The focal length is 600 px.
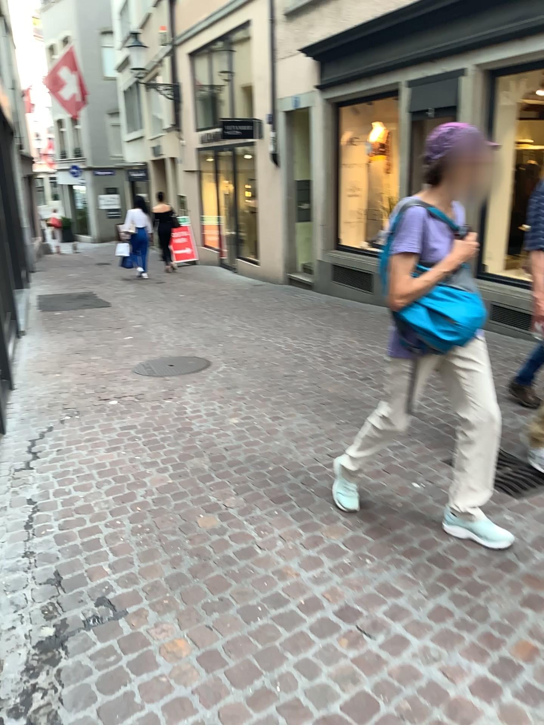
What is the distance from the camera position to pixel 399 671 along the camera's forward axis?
184 cm

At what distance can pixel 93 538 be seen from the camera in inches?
104

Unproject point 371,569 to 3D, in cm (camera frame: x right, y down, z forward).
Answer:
(39, 84, 236)

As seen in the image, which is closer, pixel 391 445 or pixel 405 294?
pixel 405 294

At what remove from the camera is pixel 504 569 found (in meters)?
2.32

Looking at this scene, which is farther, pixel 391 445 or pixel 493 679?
pixel 391 445

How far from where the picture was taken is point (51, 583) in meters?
2.34

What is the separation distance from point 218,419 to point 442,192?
7.51 ft

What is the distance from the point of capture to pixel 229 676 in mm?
1843

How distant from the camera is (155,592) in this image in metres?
2.27

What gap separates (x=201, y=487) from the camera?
10.1 feet

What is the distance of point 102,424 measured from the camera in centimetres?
398

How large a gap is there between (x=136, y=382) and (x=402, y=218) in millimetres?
3116

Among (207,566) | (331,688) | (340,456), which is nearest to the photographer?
(331,688)

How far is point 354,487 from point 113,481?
4.12 feet

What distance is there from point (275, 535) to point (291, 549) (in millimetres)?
132

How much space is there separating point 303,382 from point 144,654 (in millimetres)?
2938

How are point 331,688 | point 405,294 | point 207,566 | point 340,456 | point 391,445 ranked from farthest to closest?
point 391,445 → point 340,456 → point 207,566 → point 405,294 → point 331,688

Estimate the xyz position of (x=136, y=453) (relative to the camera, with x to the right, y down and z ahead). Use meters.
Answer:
(-0.79, 0.58, 3.52)

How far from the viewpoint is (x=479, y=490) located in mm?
2520

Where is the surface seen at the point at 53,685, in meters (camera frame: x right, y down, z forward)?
(-0.66, 1.01, 1.84)

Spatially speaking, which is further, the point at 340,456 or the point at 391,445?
the point at 391,445

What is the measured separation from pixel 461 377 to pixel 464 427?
0.22m
